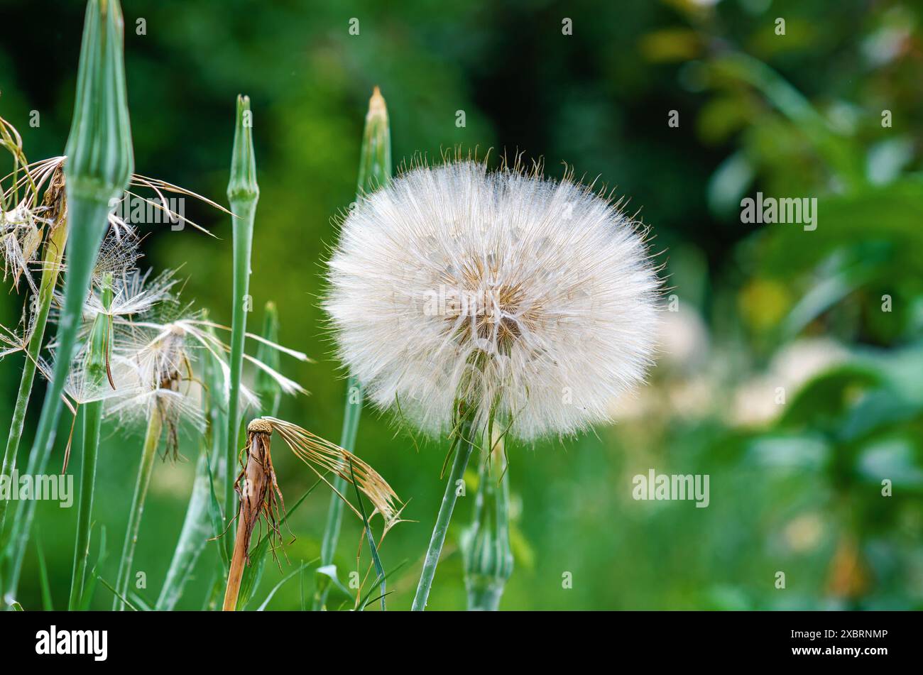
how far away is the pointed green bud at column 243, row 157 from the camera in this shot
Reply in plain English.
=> Close to 35.3 cm.
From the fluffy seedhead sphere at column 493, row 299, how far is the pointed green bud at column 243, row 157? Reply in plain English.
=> The distance is about 8.1 cm.
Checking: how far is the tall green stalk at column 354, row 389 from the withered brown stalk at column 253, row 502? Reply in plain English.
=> Somewhere around 7.4 cm.
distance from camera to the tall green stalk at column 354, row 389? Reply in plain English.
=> The camera is 40.9 cm from the tall green stalk at column 354, row 389.
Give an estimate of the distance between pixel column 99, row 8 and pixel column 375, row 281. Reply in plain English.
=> Estimated: 12.2 cm.
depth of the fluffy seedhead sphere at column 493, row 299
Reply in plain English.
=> Approximately 37.8 cm.
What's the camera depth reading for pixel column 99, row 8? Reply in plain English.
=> Looks like 29.3 cm.
